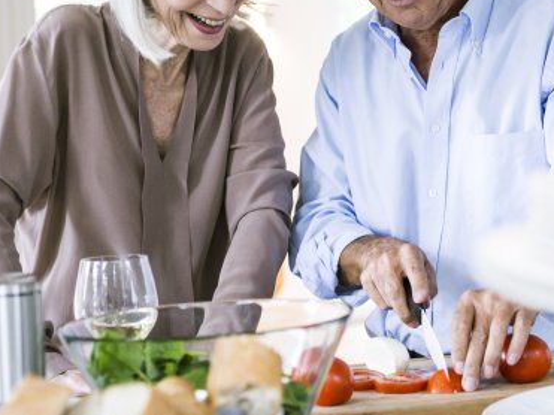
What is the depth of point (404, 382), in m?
1.60
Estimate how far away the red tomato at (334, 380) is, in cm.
152.6
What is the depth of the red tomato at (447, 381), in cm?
158.9
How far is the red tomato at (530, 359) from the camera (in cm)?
162.7
